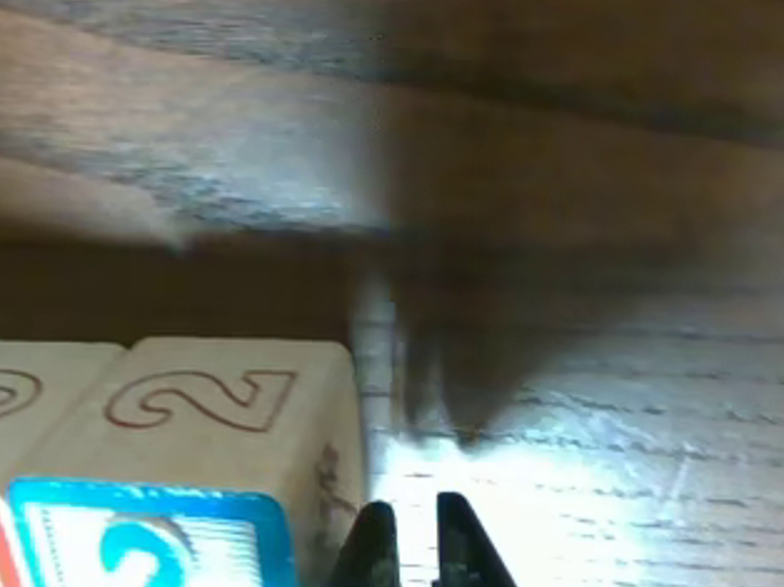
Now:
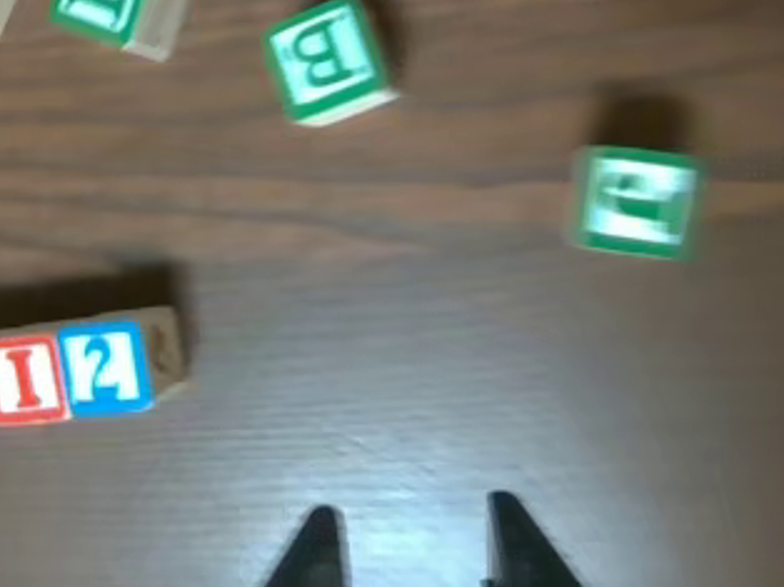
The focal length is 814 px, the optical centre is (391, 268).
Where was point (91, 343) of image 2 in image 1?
[119, 533]
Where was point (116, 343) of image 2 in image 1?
[202, 546]
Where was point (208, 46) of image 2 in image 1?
out of view
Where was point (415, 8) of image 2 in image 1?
out of view
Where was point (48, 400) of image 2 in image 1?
out of view
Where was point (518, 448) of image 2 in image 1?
out of view
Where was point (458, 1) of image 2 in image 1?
out of view
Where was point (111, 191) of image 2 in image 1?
out of view
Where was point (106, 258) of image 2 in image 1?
[146, 190]
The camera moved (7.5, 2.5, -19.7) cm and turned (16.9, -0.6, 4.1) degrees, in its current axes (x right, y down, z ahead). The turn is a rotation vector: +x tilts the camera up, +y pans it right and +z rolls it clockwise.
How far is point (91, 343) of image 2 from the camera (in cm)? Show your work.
Match in image 1: (119, 533)
Lens distortion: small
Corrected for the turn = (119, 533) rotated by (-16.9, 0.6, -4.1) degrees = (117, 858)
Parallax in y = 858 - 343 = 515 px
Pixels from centre = 858 - 268 = 590 px
Depth = (focal length * move down - pixels from centre * move ahead) / parallax = (814 * 2.5 - 590 * (-19.7)) / 515 = (2035 - (-11623)) / 515 = 13658 / 515 = 26.5 cm
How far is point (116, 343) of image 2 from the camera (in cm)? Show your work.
Match in image 1: (202, 546)
Lens distortion: small
Corrected for the turn = (202, 546) rotated by (-16.9, 0.6, -4.1) degrees = (213, 869)
Parallax in y = 869 - 343 = 526 px
Pixels from centre = 869 - 268 = 601 px
Depth = (focal length * move down - pixels from centre * move ahead) / parallax = (814 * 2.5 - 601 * (-19.7)) / 526 = (2035 - (-11839.7)) / 526 = 13874.7 / 526 = 26.4 cm
